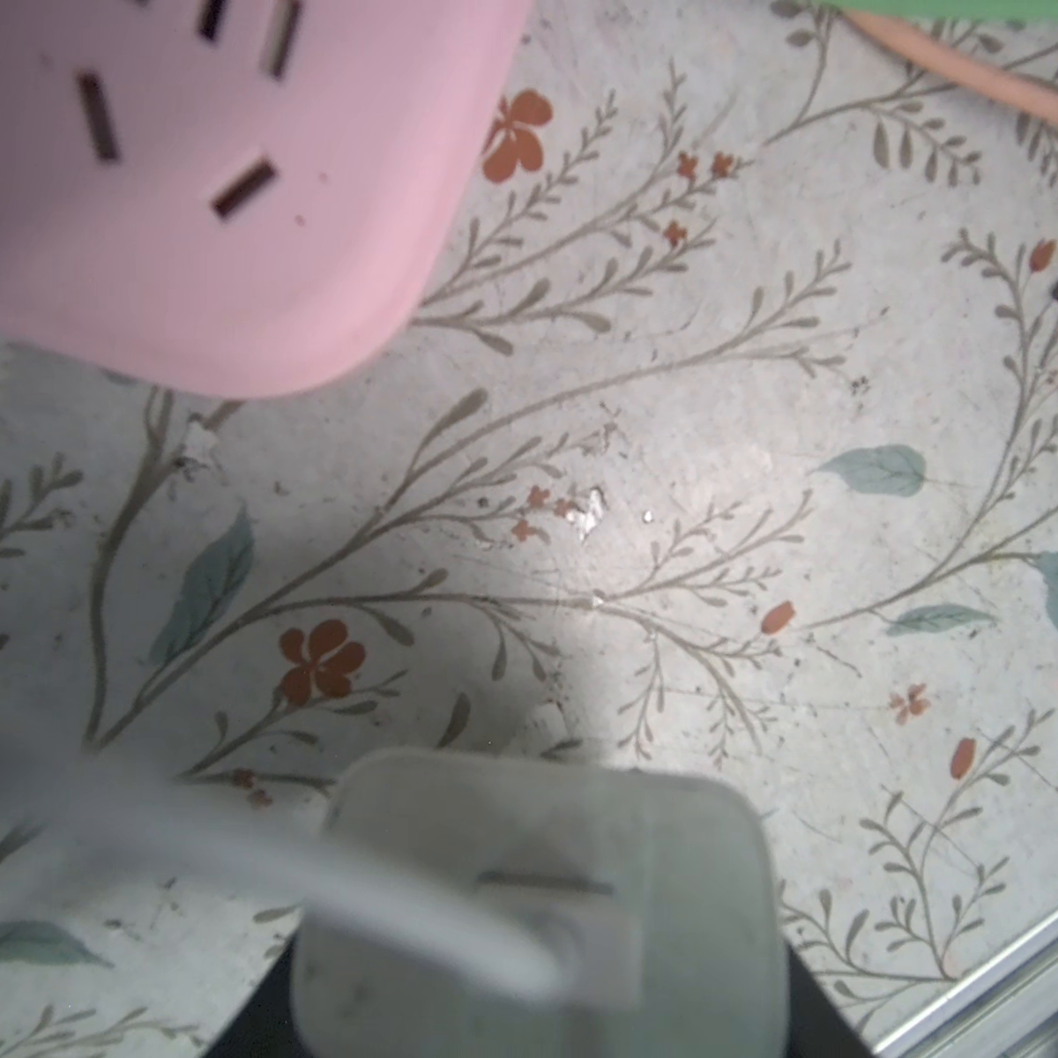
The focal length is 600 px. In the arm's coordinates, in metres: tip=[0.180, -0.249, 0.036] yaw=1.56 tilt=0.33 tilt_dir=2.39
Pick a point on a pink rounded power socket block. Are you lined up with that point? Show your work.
Pink rounded power socket block: at (164, 185)
Where the gripper would land: (495, 763)
Gap right in the image ≈ -0.040 m
Gap up in the image ≈ 0.090 m
Image right, in the arm's axes = (cos(yaw), sin(yaw)) = (cos(1.56), sin(1.56)) = (0.011, 1.000)
Image up, in the arm's axes = (-sin(yaw), cos(yaw)) = (-1.000, 0.011)
Move = gap right × image right + gap up × image up = -0.040 × (0.011, 1.000) + 0.090 × (-1.000, 0.011) = (-0.090, -0.039) m
Goal = tip + move = (0.180, -0.249) + (-0.090, -0.039) = (0.090, -0.288) m
Distance to move = √((-0.090)² + (-0.039)²) = 0.098 m
Lined up (within 0.02 m)? 0.098 ≥ 0.02, so no
